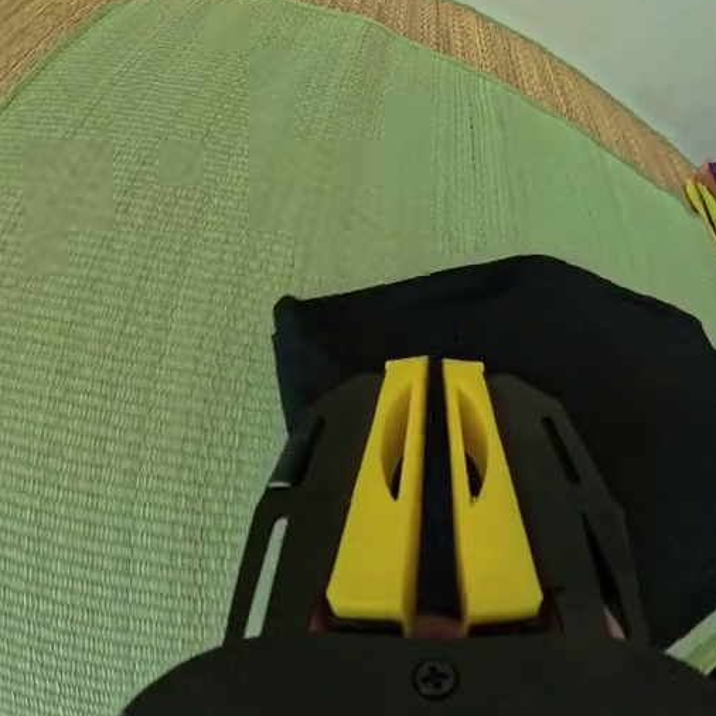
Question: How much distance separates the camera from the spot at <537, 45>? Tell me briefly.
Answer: 63.4 cm from the camera.

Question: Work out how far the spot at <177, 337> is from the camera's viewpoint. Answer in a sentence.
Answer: The spot at <177, 337> sits about 25.3 cm away.

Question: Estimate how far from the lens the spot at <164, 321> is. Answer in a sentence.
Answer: I'd say 25.4 cm.

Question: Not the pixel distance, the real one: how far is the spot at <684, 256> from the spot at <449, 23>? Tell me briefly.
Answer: Roughly 60.0 cm.

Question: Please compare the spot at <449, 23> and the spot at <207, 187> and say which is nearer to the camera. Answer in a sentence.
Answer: The spot at <207, 187> is in front.

